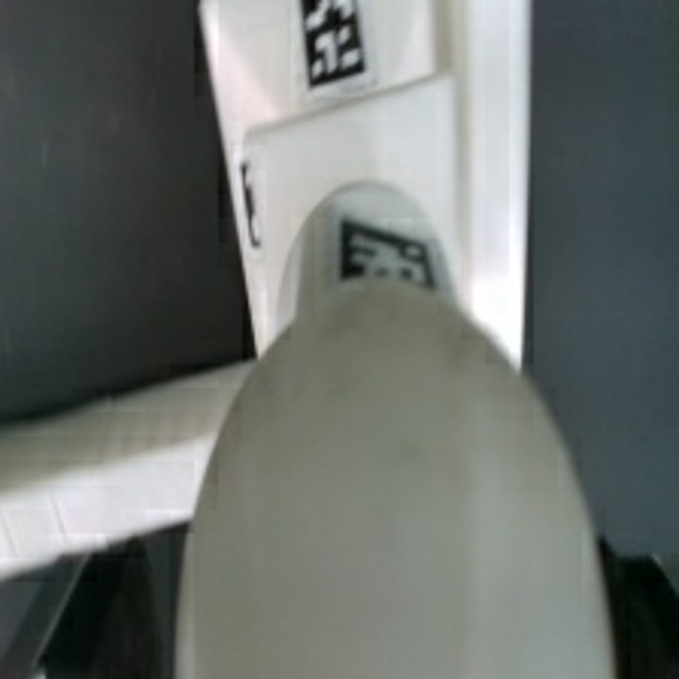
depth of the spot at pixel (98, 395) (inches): 8.2
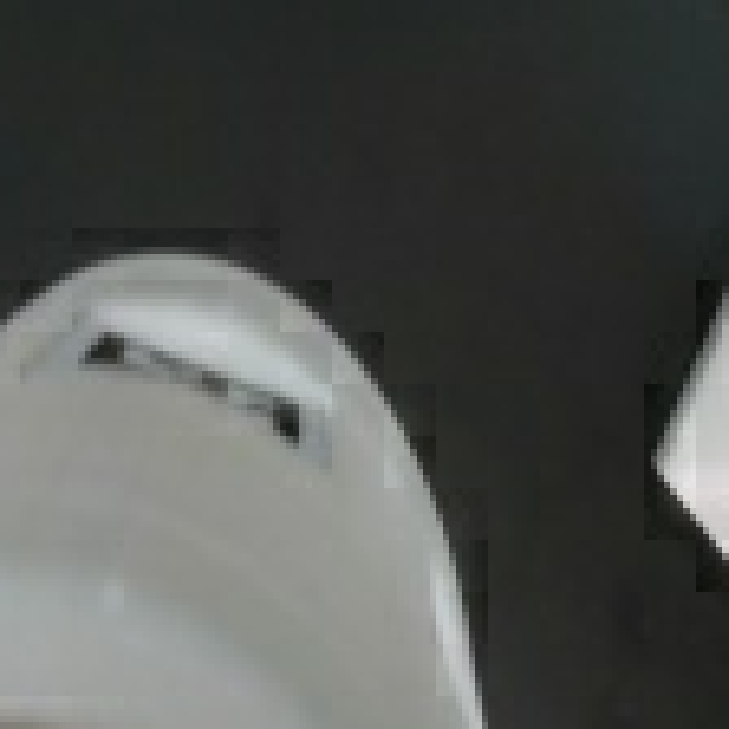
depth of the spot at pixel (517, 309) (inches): 11.2
